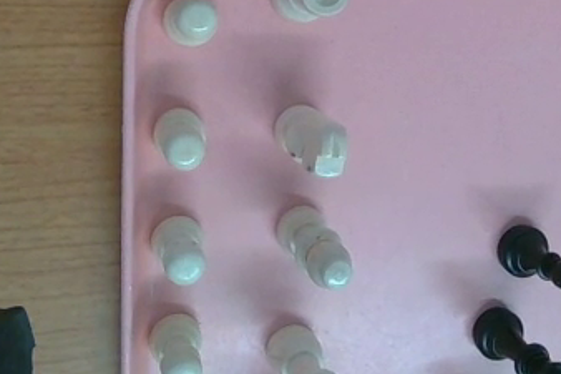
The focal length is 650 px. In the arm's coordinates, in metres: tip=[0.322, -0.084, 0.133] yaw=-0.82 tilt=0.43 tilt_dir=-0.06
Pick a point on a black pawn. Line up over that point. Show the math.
Black pawn: pixel (497, 328)
Going straight down, the gripper lands at: (213, 174)
Gap right in the picture ~ 0.102 m
Gap up in the picture ~ -0.065 m
Picture right, in the arm's axes = (cos(yaw), sin(yaw)) = (cos(-0.82), sin(-0.82)) = (0.682, -0.731)
Picture up, in the arm's axes = (-sin(yaw), cos(yaw)) = (0.731, 0.682)
Move = gap right * picture right + gap up * picture up = 0.102 * (0.682, -0.731) + (-0.065) * (0.731, 0.682) = (0.022, -0.119) m
Target = tip + move = (0.322, -0.084) + (0.022, -0.119) = (0.344, -0.203) m
Length of the move = sqrt(0.022**2 + (-0.119)**2) = 0.121 m
Lined up before the move (within 0.02 m)? 0.121 >= 0.02, so no
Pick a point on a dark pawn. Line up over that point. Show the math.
Dark pawn: pixel (523, 251)
Going straight down, the gripper lands at: (213, 174)
Gap right in the picture ~ 0.111 m
Gap up in the picture ~ -0.036 m
Picture right, in the arm's axes = (cos(yaw), sin(yaw)) = (cos(-0.82), sin(-0.82)) = (0.682, -0.731)
Picture up, in the arm's axes = (-sin(yaw), cos(yaw)) = (0.731, 0.682)
Move = gap right * picture right + gap up * picture up = 0.111 * (0.682, -0.731) + (-0.036) * (0.731, 0.682) = (0.049, -0.106) m
Target = tip + move = (0.322, -0.084) + (0.049, -0.106) = (0.371, -0.190) m
Length of the move = sqrt(0.049**2 + (-0.106)**2) = 0.117 m
Lined up before the move (within 0.02 m)? 0.117 >= 0.02, so no
